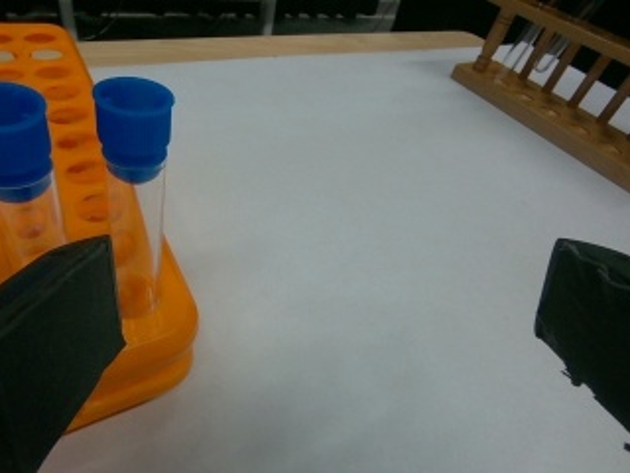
Depth to pixel (266,310), please. Answer: Around 8 in.
Figure out whether pixel (231,397) or pixel (569,225) is nearer the camera. Answer: Pixel (231,397).
For this image, determine the depth of pixel (504,450). Answer: Around 7 in.
